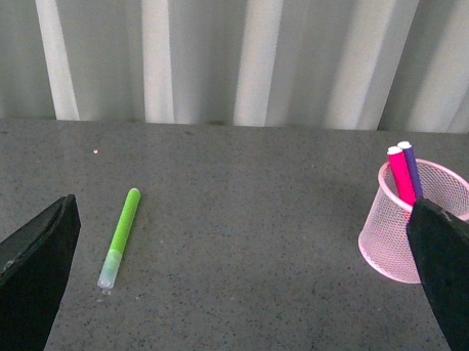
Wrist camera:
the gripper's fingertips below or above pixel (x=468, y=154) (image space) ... below
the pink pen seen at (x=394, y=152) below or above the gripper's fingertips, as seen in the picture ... above
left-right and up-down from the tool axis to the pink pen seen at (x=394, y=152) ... right: 178 mm; down: 150 mm
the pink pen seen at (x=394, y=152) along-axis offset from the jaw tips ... 252 mm
